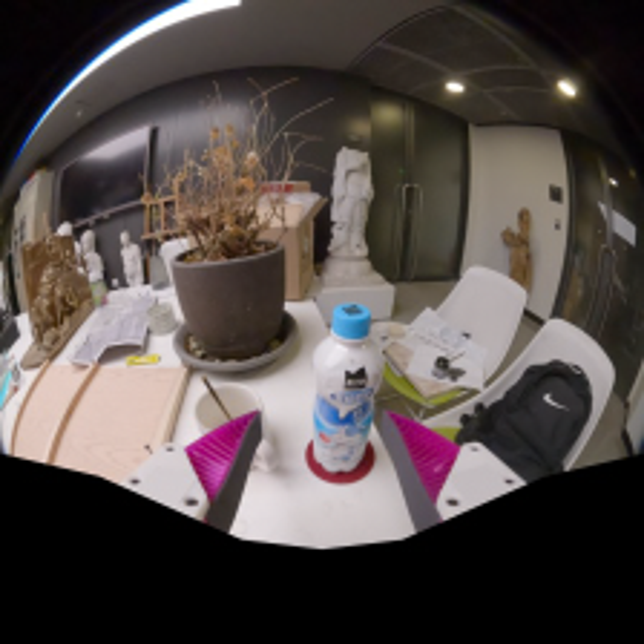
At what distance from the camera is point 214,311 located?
39.0 cm

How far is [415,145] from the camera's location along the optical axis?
251.2cm

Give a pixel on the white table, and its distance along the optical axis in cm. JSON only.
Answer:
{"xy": [288, 504], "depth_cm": 22.8}

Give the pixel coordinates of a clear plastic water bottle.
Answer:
(343, 392)

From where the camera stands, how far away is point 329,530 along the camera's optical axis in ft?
0.652

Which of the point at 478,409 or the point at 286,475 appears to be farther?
the point at 478,409

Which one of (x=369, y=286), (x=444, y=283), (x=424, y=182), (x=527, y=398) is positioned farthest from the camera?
(x=444, y=283)

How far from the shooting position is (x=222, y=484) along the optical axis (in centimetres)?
7.5

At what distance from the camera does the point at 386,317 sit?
7.750ft

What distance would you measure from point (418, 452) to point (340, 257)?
2180 millimetres

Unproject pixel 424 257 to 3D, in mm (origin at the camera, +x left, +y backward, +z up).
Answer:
(-1427, -3297, 900)

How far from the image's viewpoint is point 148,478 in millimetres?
61

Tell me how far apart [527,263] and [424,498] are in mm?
3349

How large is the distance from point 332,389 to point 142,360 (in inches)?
18.68

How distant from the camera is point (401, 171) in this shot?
8.781 ft

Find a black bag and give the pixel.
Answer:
(536, 418)

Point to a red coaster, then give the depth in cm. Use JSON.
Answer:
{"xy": [340, 475], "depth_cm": 26.6}

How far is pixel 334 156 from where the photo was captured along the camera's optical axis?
7.481 feet

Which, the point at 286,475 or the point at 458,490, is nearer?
the point at 458,490

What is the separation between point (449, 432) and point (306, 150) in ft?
8.748

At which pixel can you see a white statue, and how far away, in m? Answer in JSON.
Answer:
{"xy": [352, 208], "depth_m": 2.004}

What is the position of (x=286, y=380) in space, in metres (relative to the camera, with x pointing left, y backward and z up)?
(0.066, -0.431, -0.106)
